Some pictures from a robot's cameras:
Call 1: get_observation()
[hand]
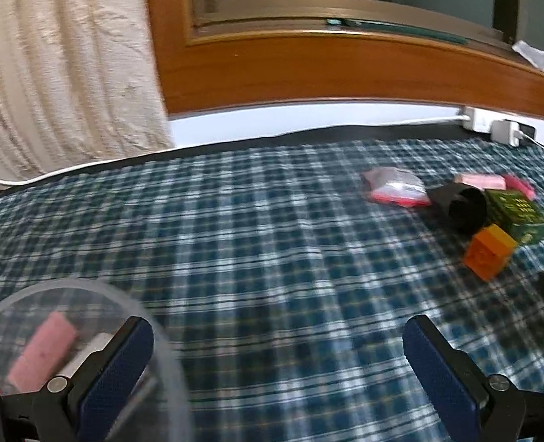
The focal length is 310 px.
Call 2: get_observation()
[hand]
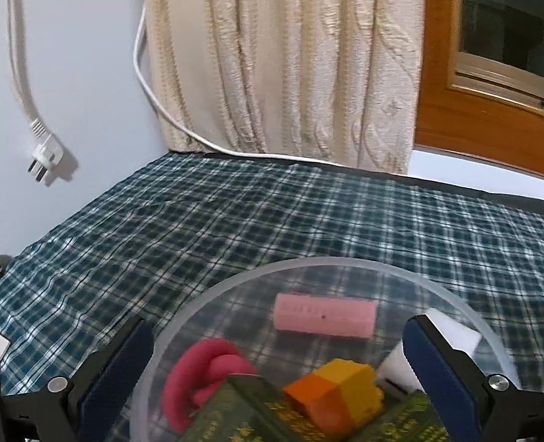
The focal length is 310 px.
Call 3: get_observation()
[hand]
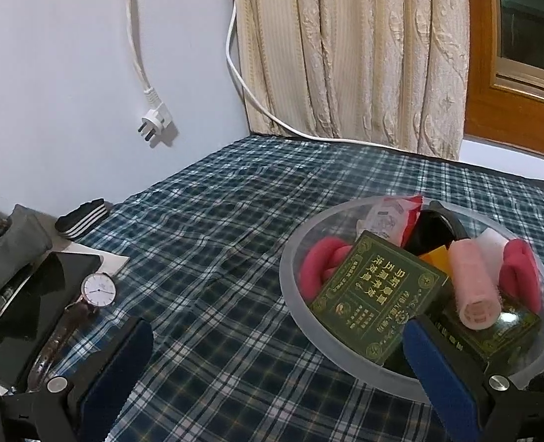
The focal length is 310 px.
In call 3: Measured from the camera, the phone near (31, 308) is twenty-one centimetres away.
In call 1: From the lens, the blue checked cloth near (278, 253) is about twenty-six centimetres away.
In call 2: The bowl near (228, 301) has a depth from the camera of twenty-one centimetres.
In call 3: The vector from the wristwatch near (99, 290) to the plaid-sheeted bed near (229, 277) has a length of eleven centimetres.
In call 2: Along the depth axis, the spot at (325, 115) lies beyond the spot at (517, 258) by sixteen centimetres.
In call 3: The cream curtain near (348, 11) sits forty-two centimetres from the camera.
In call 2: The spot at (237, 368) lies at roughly sixteen centimetres from the camera.
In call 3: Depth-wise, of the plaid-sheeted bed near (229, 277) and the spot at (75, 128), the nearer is the plaid-sheeted bed near (229, 277).
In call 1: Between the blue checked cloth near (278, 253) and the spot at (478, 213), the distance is twenty centimetres.
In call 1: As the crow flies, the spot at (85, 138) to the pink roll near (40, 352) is thirty-four centimetres.
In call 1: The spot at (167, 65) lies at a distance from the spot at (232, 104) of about eleven centimetres.
